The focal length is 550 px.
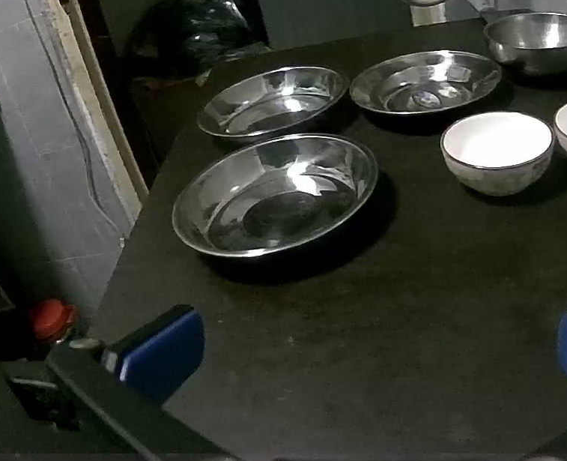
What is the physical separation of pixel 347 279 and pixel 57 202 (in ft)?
3.569

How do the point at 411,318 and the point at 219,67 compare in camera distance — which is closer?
the point at 411,318

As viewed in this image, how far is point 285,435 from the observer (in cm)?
29.0

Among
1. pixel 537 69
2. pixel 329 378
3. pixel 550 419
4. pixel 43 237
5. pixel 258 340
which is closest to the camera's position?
pixel 550 419

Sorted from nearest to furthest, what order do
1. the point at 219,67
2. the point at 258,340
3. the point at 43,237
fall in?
1. the point at 258,340
2. the point at 219,67
3. the point at 43,237

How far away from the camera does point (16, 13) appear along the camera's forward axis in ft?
3.328

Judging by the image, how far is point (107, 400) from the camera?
0.076 metres

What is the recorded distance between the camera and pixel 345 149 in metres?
0.461

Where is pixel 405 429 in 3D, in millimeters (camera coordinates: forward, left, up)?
(273, -60, -105)

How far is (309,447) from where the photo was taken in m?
0.280

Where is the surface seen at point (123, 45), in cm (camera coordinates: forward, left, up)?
(197.3, 62.7, 67.7)

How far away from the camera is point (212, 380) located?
0.336 m

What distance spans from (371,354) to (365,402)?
3.4cm

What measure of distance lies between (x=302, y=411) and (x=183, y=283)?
0.159 meters

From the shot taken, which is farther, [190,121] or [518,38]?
[190,121]

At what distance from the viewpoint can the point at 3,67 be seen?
1.083 metres

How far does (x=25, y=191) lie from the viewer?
1.264 metres

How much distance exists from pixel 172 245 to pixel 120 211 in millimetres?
880

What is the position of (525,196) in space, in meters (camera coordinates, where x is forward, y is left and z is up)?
(0.394, -0.183, 0.024)

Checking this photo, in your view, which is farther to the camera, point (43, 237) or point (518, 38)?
point (43, 237)

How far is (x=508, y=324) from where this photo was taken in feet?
1.002

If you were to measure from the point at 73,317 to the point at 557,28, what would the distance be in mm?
1286

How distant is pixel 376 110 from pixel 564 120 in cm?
17.8
